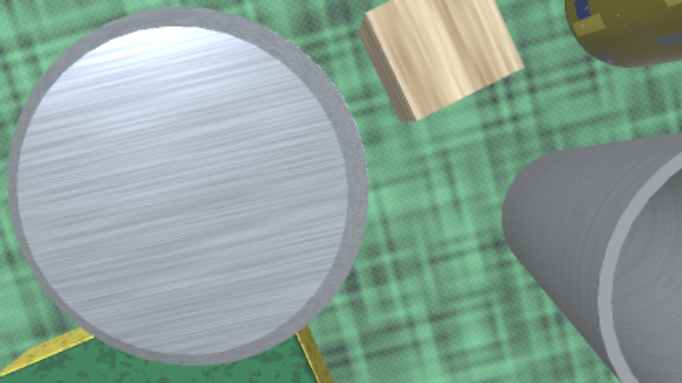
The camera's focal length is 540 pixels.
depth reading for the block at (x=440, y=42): 17 centimetres
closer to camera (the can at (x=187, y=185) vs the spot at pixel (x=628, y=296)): the can at (x=187, y=185)
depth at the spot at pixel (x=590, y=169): 16 centimetres
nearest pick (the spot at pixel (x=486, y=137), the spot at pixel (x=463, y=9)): the spot at pixel (x=463, y=9)
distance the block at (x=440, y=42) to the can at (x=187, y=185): 11 centimetres
